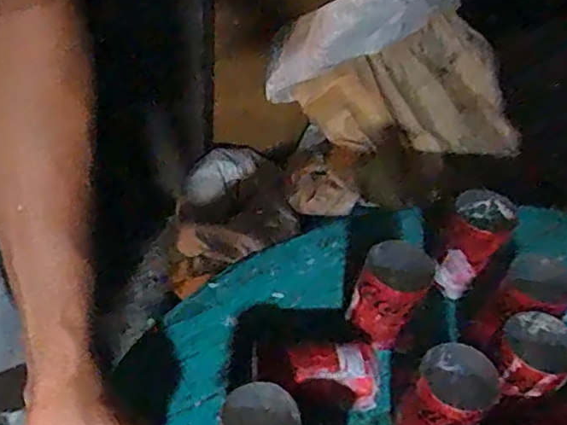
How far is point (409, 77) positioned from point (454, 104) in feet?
0.329

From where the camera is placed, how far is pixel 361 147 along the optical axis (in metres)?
1.264

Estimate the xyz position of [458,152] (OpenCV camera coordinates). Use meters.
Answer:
(0.321, -0.112, 1.219)

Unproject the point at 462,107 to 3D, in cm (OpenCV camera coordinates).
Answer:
(33.0, -19.8, 122.6)

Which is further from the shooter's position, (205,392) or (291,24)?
(291,24)

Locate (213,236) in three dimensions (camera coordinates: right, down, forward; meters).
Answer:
(-0.132, 0.046, 1.146)

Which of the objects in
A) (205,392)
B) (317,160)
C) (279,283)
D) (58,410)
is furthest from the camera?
(317,160)

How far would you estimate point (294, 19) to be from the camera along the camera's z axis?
50.75 inches

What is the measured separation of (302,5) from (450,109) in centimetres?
35.8

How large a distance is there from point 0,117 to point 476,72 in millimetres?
1027

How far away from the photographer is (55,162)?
0.369 m

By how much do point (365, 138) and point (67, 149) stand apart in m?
0.947

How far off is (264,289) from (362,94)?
0.750m

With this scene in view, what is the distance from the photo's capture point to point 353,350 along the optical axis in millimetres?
495

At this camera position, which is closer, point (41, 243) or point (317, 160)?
point (41, 243)

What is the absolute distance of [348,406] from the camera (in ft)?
1.679

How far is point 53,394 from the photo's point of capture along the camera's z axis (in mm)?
363

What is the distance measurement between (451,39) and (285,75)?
0.326 metres

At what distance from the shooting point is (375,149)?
1.254 meters

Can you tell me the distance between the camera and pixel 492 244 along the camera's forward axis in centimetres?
55.2

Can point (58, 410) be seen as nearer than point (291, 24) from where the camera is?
Yes

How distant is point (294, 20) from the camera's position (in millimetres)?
1288

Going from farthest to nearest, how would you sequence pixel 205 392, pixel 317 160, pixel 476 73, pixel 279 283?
pixel 317 160
pixel 476 73
pixel 279 283
pixel 205 392
